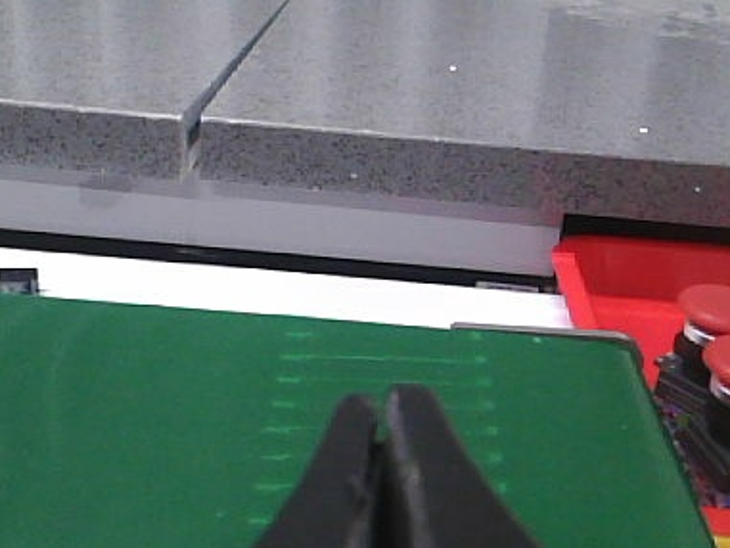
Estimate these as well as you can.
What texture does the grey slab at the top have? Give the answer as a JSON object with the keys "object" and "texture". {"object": "grey slab", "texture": "speckled"}
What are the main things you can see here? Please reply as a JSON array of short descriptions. ["green flat surface", "grey speckled slabs", "red bin", "round red-topped objects", "dark gripper fingers"]
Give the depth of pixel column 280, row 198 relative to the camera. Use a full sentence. The distance from the camera to pixel column 280, row 198 is 561 mm.
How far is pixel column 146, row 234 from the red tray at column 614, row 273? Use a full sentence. The vector from pixel column 146, row 234 to the red tray at column 614, row 273 has a length of 284 mm.
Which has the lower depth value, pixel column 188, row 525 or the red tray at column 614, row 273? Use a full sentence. Comparing pixel column 188, row 525 with the red tray at column 614, row 273, the nearer to the camera is pixel column 188, row 525.
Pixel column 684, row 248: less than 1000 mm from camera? yes
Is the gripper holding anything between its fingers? No, nothing visible.
